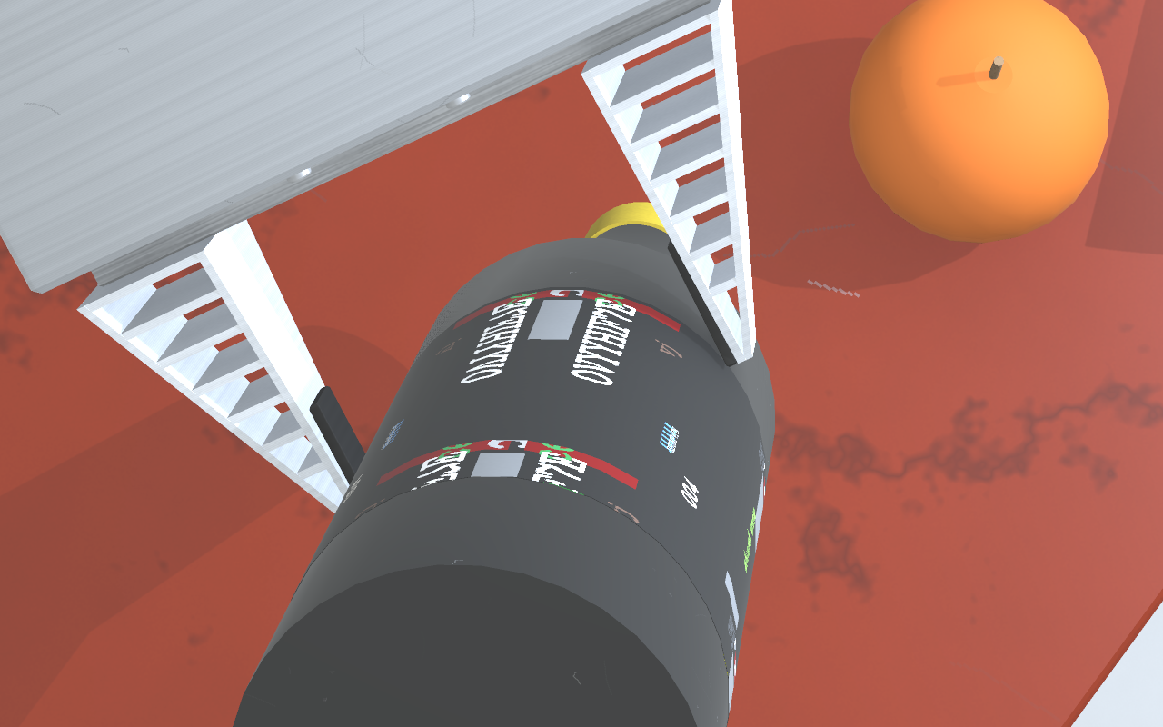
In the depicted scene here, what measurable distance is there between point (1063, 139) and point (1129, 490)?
0.095 metres

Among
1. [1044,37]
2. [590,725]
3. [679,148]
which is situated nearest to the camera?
[590,725]

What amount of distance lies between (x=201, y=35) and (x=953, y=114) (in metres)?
0.253

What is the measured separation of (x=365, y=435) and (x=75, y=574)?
0.081 meters

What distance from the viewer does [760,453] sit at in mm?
651

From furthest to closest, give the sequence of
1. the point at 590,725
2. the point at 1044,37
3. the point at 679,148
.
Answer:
1. the point at 1044,37
2. the point at 679,148
3. the point at 590,725

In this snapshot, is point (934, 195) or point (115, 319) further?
point (934, 195)

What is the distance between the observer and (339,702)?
520mm

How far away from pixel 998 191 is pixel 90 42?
0.277m

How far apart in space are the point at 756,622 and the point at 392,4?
0.275 metres

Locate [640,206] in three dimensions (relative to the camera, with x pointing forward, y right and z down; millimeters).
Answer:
(799, 14, -37)

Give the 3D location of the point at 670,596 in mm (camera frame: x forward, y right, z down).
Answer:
(536, 14, 37)

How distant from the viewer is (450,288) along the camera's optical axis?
86.8 centimetres

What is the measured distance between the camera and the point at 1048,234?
2.864 feet

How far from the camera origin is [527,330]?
627 millimetres

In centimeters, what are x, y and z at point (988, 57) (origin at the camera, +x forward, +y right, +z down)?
(82.1, 9.9, -7.5)

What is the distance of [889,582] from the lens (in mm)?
850

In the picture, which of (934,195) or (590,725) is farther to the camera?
(934,195)

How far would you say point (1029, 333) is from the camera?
866mm

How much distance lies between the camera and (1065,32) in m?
0.832

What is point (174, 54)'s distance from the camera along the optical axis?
2.054ft

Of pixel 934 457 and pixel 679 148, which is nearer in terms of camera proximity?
pixel 679 148

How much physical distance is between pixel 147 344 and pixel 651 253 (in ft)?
0.342
